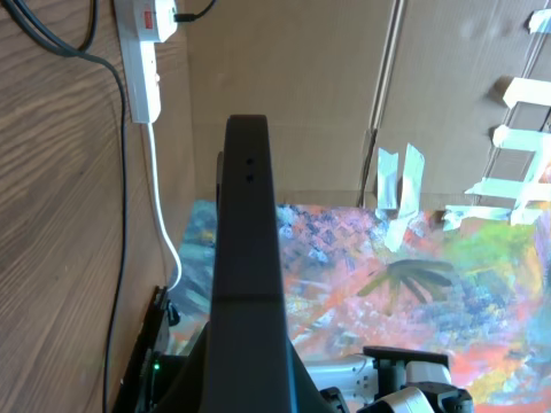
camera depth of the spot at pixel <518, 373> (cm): 138.7
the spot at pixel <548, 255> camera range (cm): 113.2
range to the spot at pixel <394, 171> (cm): 96.6
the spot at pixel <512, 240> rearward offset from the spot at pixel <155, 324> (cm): 55.6
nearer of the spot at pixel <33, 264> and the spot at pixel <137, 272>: spot at pixel <33, 264>
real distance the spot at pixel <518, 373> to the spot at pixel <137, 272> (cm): 147.0
